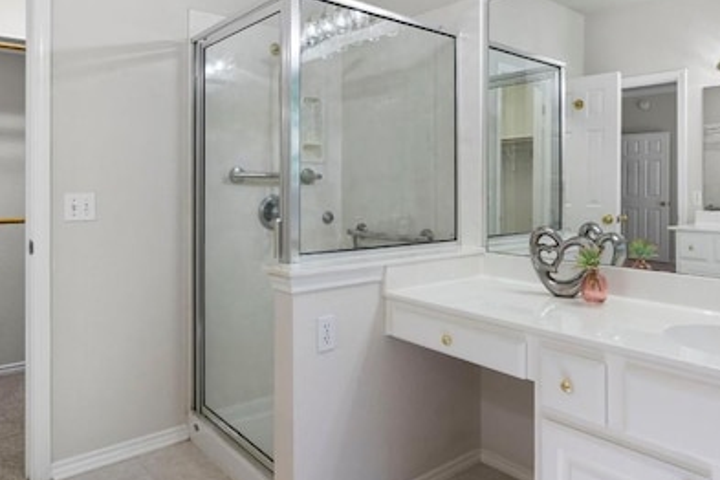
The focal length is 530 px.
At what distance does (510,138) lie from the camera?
209 cm

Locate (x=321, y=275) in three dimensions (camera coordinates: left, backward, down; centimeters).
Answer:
(12, -174, 11)

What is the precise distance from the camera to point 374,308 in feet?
6.25

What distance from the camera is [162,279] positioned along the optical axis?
2451 millimetres

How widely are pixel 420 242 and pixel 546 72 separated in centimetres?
82

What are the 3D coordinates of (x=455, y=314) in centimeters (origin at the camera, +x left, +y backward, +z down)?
(-30, -166, 22)

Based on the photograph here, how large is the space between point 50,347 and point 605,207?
216 cm

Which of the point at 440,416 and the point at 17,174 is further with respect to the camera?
the point at 17,174

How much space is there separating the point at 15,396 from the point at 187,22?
2.23 meters

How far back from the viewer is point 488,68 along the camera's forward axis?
2.11 metres

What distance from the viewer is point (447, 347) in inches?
67.0

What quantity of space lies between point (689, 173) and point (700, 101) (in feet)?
0.72

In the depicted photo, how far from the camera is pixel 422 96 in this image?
224cm

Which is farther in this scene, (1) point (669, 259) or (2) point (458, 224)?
(2) point (458, 224)

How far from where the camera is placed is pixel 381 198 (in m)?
2.17

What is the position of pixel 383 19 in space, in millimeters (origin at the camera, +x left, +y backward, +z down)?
(-97, -2037, -874)

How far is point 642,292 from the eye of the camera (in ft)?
5.58

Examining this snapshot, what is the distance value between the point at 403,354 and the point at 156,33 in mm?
1729

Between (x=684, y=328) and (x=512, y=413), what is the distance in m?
0.97

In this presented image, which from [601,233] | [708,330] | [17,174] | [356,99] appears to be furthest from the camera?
[17,174]

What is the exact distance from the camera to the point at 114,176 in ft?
7.50

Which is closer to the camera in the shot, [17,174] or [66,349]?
[66,349]

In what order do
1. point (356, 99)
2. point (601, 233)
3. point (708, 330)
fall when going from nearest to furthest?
point (708, 330) → point (601, 233) → point (356, 99)
